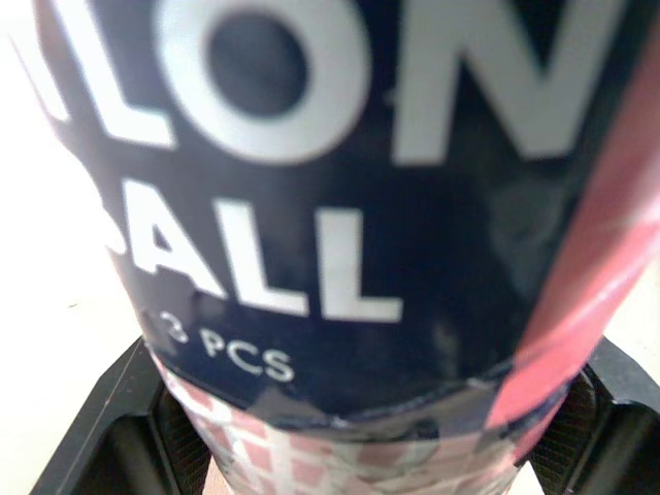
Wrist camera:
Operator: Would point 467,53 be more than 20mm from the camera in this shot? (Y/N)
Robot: Y
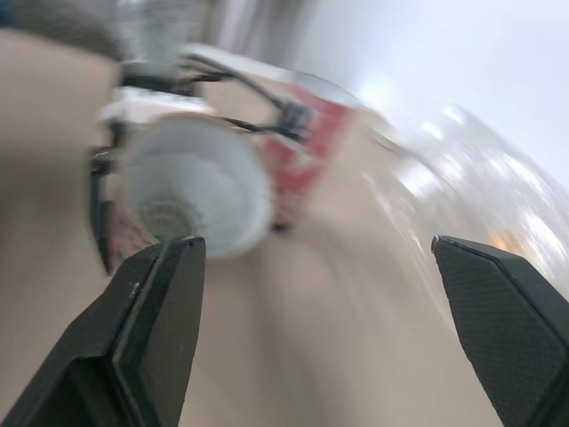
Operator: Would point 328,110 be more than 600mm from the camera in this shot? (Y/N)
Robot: N
